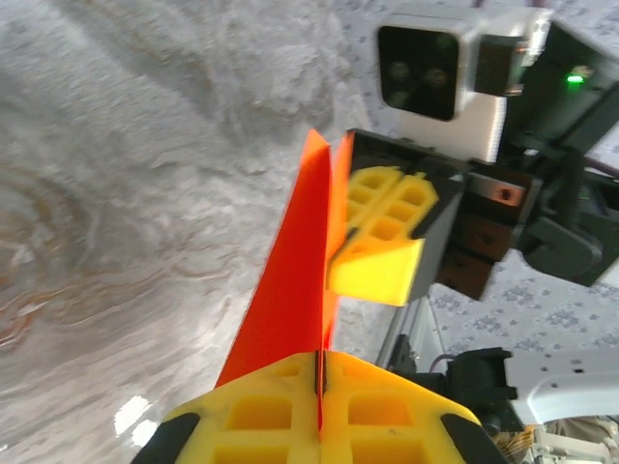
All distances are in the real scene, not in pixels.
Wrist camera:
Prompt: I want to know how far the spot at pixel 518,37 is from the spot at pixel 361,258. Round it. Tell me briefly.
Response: My estimate is 11 cm.

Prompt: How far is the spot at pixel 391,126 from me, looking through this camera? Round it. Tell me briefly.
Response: About 67 cm.

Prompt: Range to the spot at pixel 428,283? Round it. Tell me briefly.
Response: Estimated at 18 cm.

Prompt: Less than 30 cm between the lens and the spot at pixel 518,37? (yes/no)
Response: Yes

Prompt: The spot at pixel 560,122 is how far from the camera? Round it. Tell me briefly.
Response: Roughly 22 cm from the viewpoint.

